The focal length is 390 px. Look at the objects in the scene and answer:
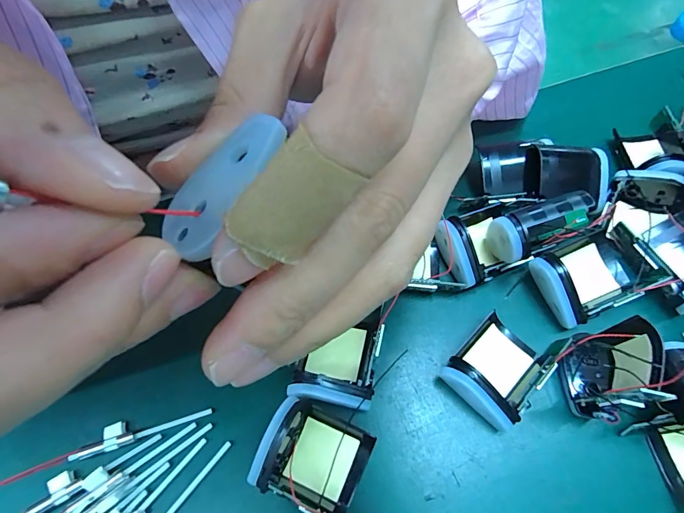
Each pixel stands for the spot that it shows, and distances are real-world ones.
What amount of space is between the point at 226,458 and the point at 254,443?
0.51 inches

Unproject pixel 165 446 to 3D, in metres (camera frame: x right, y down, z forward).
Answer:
(-0.077, 0.084, 0.178)

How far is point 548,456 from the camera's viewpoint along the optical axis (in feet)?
0.543

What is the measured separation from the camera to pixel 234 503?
168mm

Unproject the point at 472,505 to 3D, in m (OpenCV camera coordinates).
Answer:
(0.054, 0.103, 0.159)

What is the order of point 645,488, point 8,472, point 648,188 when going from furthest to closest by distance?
1. point 648,188
2. point 8,472
3. point 645,488

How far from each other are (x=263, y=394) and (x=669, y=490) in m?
0.177

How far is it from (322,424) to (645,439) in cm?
14.1

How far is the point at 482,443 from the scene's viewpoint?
167 mm

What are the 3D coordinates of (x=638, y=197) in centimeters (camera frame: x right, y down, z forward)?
(16.2, -3.2, 20.5)

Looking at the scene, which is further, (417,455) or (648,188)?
(648,188)

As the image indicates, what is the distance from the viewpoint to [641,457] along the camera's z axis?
162 millimetres

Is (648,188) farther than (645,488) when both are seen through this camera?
Yes

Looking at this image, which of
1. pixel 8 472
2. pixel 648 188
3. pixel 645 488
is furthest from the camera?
pixel 648 188

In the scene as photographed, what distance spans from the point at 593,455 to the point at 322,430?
0.119m

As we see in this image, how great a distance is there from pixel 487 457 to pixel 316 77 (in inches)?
6.39

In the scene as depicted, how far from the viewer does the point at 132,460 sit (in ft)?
0.573

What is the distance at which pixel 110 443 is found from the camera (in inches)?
6.97

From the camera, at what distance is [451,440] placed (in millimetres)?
169

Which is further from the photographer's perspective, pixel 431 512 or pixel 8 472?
pixel 8 472

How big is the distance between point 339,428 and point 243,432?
1.69 inches

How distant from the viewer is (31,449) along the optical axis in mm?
185

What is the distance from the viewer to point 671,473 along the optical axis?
0.509ft
